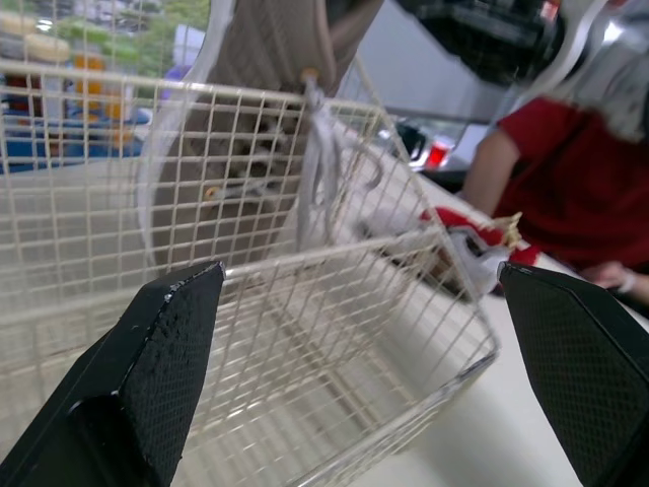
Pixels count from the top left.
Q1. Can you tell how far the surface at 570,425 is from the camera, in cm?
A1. 7.3 centimeters

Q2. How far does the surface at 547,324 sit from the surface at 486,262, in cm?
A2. 35.8 centimeters

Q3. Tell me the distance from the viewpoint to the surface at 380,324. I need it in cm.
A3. 34.6 centimeters

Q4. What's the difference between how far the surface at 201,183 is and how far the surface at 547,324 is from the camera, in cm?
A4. 16.8 centimeters

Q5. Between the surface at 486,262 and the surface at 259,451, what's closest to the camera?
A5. the surface at 259,451

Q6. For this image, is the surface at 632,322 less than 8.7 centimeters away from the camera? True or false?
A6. true

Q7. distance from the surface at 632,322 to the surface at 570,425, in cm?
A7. 2.3 centimeters

